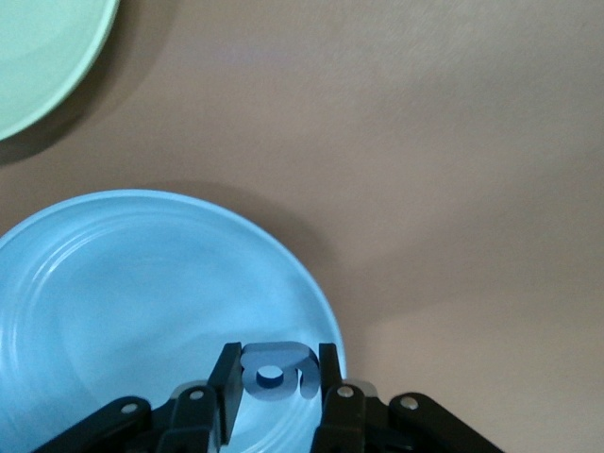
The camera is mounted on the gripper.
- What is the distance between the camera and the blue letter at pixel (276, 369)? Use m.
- About 0.156 meters
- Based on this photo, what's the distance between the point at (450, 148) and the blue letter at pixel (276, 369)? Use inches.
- About 5.6 inches
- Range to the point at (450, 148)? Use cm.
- About 19.4 centimeters
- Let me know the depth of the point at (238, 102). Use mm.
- About 187 millimeters
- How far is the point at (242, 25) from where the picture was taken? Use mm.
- About 179 millimeters
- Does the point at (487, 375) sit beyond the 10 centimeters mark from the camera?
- Yes
